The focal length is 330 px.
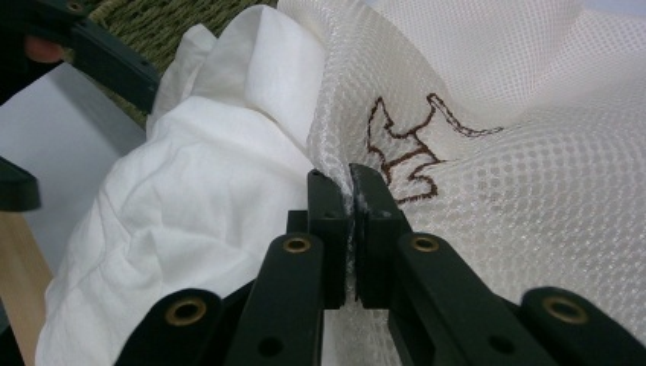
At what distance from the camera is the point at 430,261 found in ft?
0.214

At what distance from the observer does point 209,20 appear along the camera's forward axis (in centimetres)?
28.8

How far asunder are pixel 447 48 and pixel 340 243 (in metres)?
0.221

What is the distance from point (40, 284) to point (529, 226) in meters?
0.373

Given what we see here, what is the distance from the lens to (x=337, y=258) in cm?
7.9

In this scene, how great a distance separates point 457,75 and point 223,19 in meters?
0.208

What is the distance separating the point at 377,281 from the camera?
0.259 ft

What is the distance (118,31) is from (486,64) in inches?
10.72

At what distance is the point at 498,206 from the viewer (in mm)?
133

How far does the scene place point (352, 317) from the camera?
0.291ft

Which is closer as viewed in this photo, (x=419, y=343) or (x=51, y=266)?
(x=419, y=343)

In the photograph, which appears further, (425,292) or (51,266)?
(51,266)

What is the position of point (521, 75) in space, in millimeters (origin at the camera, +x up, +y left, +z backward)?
(77, -144, -237)

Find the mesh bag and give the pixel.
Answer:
[517, 153]

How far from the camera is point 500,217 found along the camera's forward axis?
13.3 centimetres

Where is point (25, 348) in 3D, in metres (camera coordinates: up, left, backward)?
(-0.135, 0.241, -0.268)

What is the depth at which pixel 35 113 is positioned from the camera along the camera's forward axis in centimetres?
39.4
